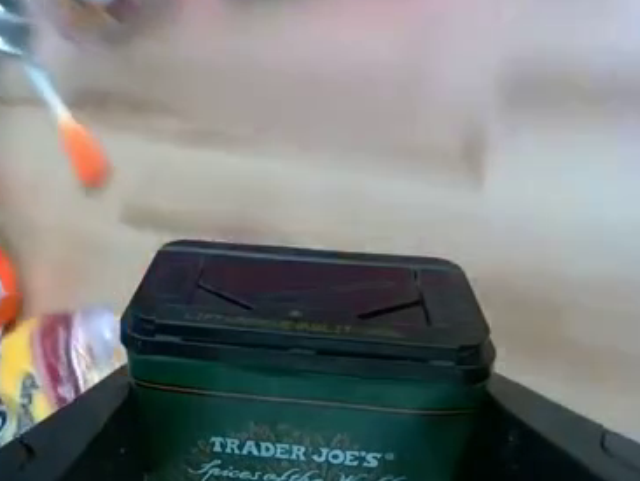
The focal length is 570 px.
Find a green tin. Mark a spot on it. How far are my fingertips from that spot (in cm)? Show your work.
Where the fingertips would meet: at (306, 391), depth: about 10.9 cm
Green tin: at (313, 352), depth: about 8.3 cm
Forward = object depth - fingertip depth = 8.3 - 10.9 = -2.6 cm
Right of the fingertips: about -0.1 cm
Down from the fingertips: about -1.0 cm
Straight-line distance = sqrt(forward^2 + right^2 + down^2) = sqrt((-2.6)^2 + (-0.1)^2 + (-1.0)^2) = 2.8 cm
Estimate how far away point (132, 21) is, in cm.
28.4
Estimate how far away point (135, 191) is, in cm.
27.2
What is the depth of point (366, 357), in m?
0.082
